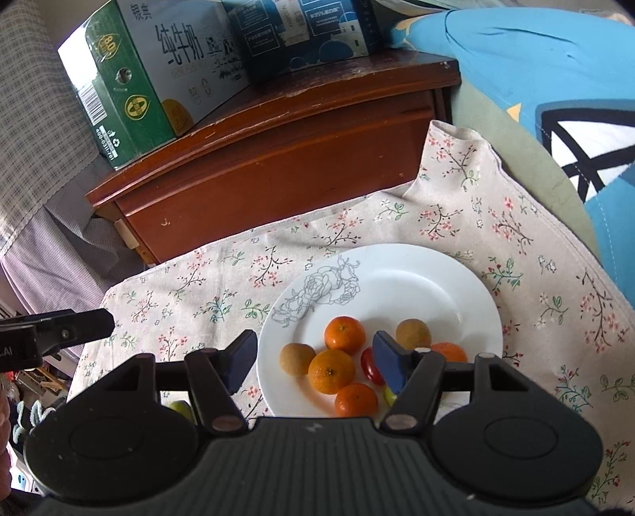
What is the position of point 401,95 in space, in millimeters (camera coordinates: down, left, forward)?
(-186, -95, 271)

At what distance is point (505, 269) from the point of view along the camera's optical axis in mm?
234

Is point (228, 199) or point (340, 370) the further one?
point (228, 199)

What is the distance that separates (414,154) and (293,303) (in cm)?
22.4

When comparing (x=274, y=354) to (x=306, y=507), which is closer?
(x=306, y=507)

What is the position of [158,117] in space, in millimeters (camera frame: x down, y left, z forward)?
(-164, 169, 261)

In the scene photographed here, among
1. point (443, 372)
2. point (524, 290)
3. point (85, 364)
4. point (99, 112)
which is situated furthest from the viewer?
point (85, 364)

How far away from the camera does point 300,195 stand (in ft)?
1.185

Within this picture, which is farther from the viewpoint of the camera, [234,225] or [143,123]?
[234,225]

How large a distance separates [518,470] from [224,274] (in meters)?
0.359

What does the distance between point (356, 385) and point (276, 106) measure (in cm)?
26.3

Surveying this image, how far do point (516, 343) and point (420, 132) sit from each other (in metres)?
0.248

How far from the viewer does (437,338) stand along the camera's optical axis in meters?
0.220

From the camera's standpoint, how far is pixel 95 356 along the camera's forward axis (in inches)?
13.17

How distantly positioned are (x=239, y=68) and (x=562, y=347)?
0.617 m

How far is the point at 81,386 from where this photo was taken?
0.977ft

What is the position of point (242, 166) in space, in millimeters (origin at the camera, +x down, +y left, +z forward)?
(-118, 83, 326)

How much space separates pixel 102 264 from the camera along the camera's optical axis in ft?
1.726

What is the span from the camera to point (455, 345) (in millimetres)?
185

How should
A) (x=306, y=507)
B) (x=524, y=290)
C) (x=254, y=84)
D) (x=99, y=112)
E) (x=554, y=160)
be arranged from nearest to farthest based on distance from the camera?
1. (x=306, y=507)
2. (x=554, y=160)
3. (x=524, y=290)
4. (x=99, y=112)
5. (x=254, y=84)

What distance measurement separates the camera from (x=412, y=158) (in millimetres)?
327

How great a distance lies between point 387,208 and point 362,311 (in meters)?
0.139

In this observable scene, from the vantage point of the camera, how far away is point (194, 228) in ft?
1.265
